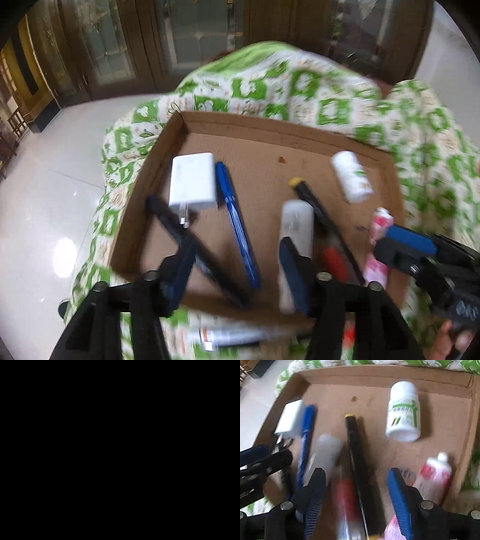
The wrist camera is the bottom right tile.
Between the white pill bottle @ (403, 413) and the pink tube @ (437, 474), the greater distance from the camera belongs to the white pill bottle.
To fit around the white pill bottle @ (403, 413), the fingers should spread 0.035m.
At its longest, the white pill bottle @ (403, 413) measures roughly 0.069m.
